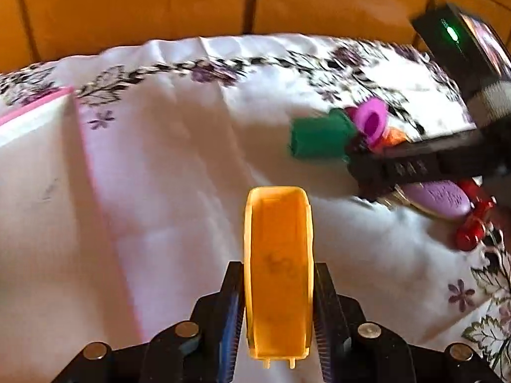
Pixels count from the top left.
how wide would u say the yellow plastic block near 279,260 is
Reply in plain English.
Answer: From the image, the width of the yellow plastic block near 279,260 is estimated at 0.024 m.
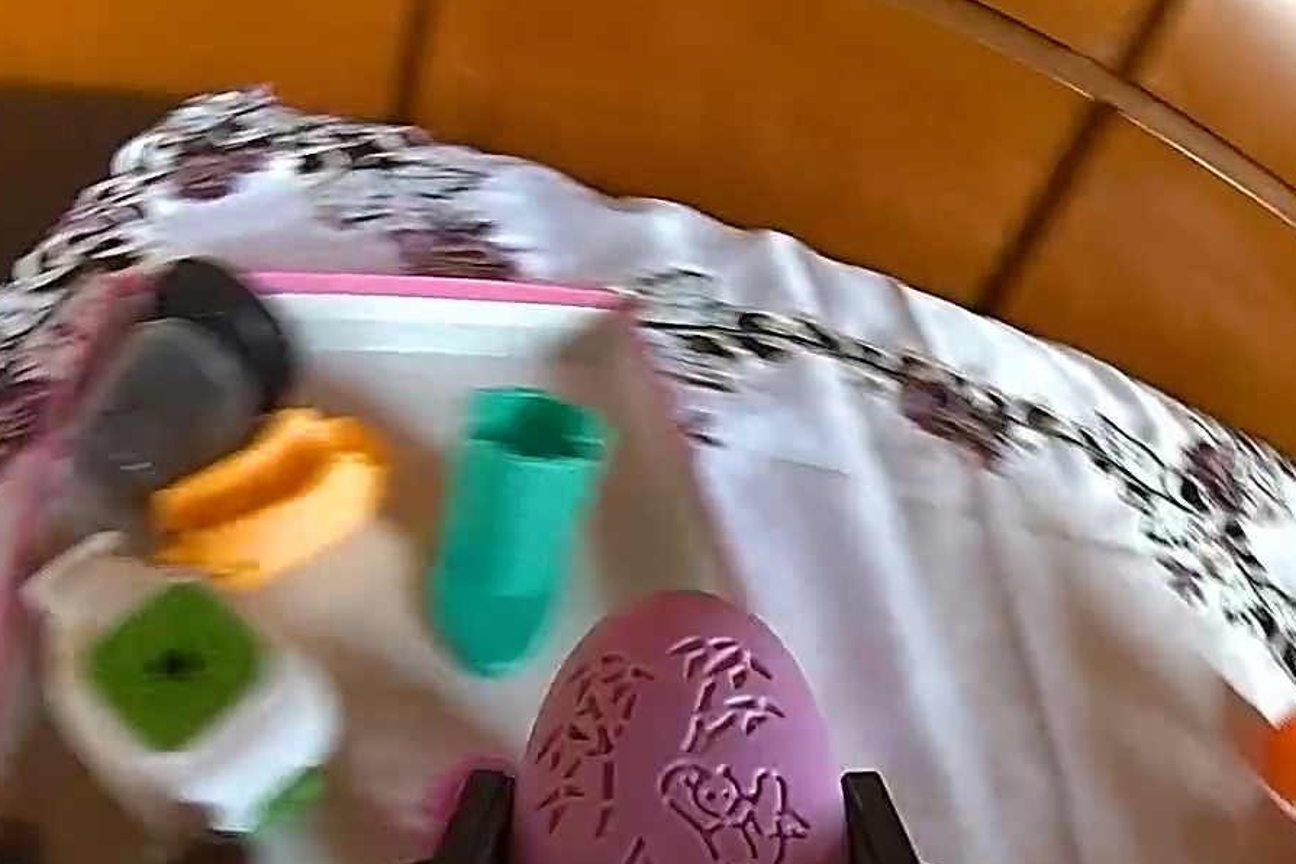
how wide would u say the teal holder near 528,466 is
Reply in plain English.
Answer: From the image, the width of the teal holder near 528,466 is estimated at 0.034 m.
